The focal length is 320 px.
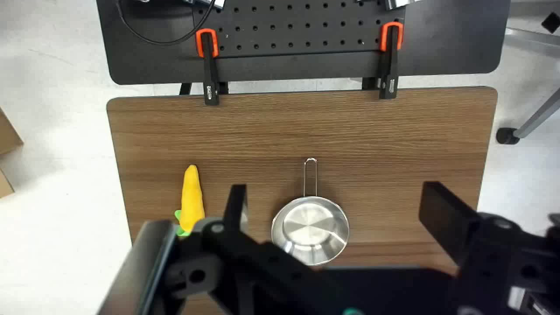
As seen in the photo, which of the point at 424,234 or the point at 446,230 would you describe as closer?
the point at 446,230

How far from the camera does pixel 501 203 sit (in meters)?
1.35

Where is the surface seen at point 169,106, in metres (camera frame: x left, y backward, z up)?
(0.176, -0.509, 0.083)

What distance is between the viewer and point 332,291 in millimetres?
77

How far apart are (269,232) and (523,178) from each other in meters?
1.24

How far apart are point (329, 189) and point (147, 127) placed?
32.2 cm

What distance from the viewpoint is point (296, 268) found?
3.41 inches

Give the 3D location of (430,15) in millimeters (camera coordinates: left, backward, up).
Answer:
(-219, -469, 209)

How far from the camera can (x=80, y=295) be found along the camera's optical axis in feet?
5.05

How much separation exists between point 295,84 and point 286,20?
24.23 inches

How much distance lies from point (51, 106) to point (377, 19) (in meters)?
1.26

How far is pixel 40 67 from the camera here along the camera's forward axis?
3.829 ft

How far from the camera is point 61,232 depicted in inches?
56.13

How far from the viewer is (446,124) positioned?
1.708ft

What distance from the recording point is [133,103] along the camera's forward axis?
50.8 centimetres

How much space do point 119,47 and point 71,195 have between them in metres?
1.14

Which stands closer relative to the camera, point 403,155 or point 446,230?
point 446,230

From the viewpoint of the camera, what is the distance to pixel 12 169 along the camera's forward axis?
51.90 inches

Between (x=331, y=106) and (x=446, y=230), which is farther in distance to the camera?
(x=331, y=106)

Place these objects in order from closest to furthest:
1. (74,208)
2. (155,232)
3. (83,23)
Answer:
(155,232) < (83,23) < (74,208)

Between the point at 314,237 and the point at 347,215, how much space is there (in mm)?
72

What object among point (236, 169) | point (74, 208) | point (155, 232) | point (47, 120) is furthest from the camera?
point (74, 208)

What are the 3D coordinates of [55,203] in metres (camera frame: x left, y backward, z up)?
(0.961, -1.372, -0.193)
